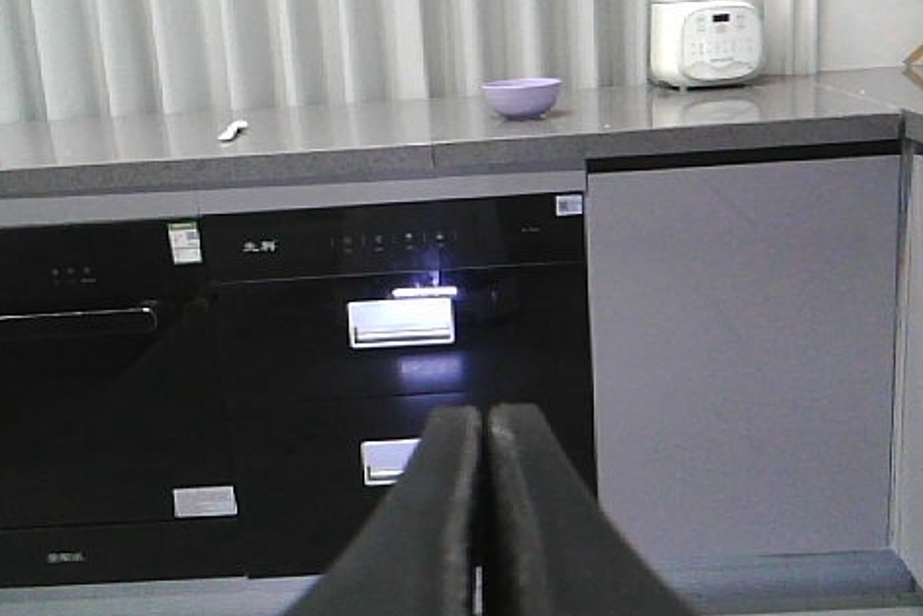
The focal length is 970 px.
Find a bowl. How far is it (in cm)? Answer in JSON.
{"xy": [516, 99], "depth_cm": 155.4}
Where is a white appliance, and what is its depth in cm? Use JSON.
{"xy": [708, 0], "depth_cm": 177.8}
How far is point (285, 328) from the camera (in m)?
1.50
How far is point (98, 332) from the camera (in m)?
1.50
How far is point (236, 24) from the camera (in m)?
2.01
